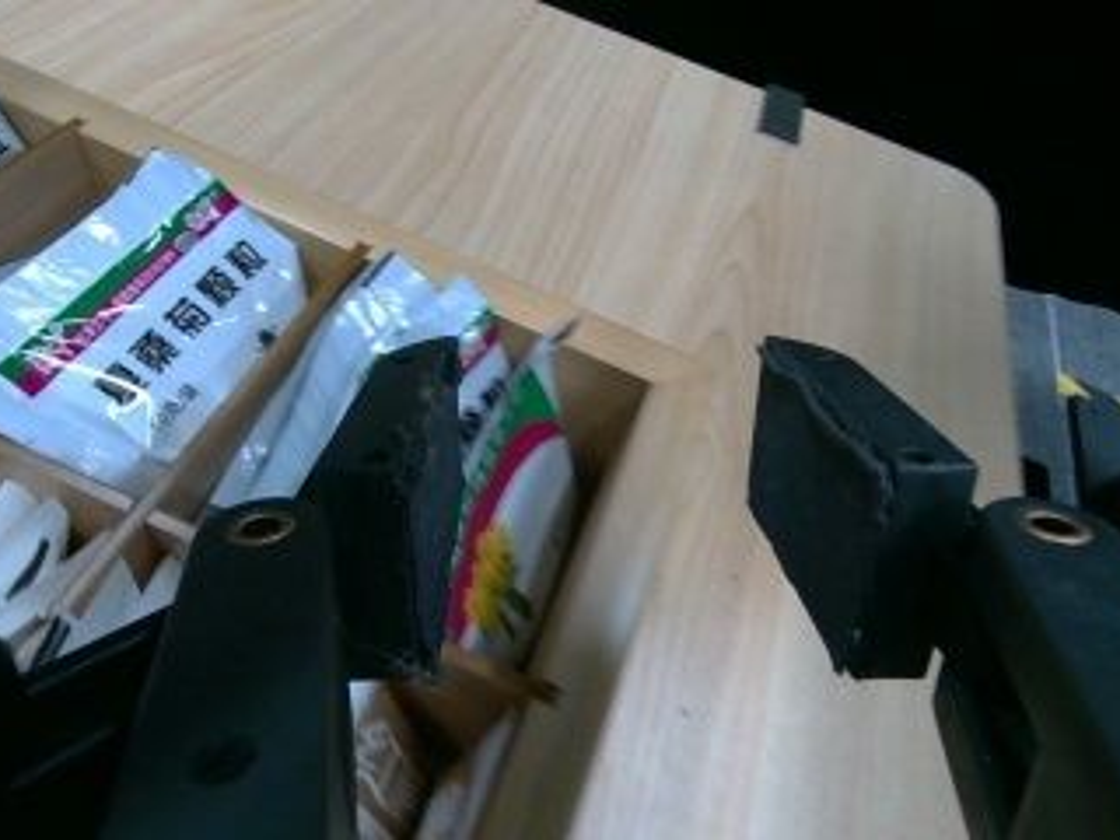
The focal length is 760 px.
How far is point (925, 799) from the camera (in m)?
0.196
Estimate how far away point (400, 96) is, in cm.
32.3
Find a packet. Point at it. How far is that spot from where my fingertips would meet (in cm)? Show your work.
Where the fingertips would meet: at (625, 463), depth ≈ 11.2 cm
Packet: at (99, 351), depth ≈ 13.5 cm
Forward = object depth - fingertip depth = 13.5 - 11.2 = 2.3 cm
Right of the fingertips ≈ -9.2 cm
Down from the fingertips ≈ -1.9 cm
Straight-line distance = √(forward² + right² + down²) = √(2.3² + (-9.2)² + (-1.9)²) = 9.7 cm
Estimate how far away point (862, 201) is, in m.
0.355
